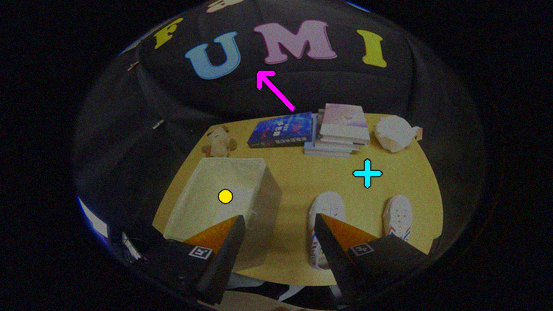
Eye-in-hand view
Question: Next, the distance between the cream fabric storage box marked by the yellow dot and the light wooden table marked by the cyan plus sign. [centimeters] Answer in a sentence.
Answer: Measured in 3D, the distance from the cream fabric storage box marked by the yellow dot to the light wooden table marked by the cyan plus sign is 47.7cm.

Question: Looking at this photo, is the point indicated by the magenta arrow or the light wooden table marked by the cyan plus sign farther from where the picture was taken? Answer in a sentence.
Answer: Depth comparison of the point indicated by the magenta arrow and the light wooden table marked by the cyan plus sign: the farther is the point indicated by the magenta arrow.

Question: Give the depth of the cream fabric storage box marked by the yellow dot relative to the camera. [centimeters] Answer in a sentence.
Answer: The estimated depth of the cream fabric storage box marked by the yellow dot from the camera is 44.3cm.

